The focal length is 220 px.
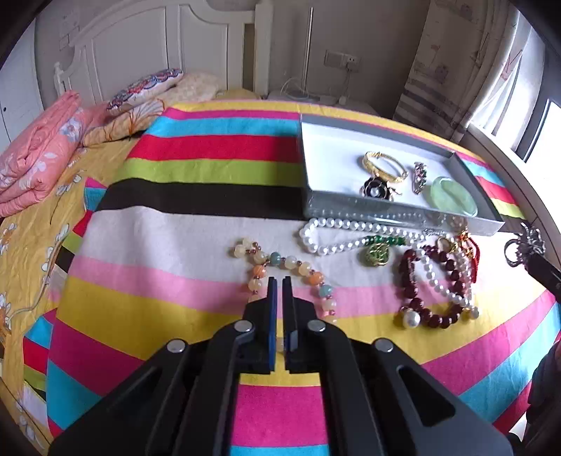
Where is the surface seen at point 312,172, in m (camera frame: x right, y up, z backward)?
(0.036, 0.062, -0.227)

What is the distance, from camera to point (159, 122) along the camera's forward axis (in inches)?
11.66

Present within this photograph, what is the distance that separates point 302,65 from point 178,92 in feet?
1.89

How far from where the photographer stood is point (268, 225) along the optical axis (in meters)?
0.18

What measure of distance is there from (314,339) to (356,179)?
0.20 metres

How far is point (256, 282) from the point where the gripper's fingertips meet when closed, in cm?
2.4

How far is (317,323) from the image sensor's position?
7.8cm

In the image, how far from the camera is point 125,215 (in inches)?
6.91

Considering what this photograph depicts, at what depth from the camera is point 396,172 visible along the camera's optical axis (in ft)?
0.82

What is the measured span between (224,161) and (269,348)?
21.7 centimetres

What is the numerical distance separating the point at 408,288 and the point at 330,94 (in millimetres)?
1078

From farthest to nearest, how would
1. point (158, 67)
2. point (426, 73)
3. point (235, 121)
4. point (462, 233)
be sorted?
1. point (158, 67)
2. point (426, 73)
3. point (235, 121)
4. point (462, 233)

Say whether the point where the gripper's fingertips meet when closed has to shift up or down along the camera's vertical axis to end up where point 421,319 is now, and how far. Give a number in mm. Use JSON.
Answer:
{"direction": "down", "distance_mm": 33}

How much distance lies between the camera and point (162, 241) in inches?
6.36

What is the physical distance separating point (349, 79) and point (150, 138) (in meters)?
1.00

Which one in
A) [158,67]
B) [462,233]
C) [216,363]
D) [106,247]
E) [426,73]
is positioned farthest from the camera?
[158,67]

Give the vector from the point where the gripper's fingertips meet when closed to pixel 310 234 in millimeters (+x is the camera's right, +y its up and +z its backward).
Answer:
(26, 31, -47)

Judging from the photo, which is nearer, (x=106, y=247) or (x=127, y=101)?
(x=106, y=247)

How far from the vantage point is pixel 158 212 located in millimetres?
181

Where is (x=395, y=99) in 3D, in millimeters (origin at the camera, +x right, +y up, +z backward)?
(626, 702, -884)

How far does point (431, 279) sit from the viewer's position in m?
0.15

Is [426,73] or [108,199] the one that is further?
[426,73]

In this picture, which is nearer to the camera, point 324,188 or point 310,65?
point 324,188

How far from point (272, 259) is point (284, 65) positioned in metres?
1.04

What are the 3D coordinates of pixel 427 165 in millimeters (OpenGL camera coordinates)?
(242, 106, -281)

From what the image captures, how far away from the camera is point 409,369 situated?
4.9 cm

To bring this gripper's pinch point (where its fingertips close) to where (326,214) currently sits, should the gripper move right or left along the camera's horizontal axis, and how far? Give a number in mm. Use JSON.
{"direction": "right", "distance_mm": 41}
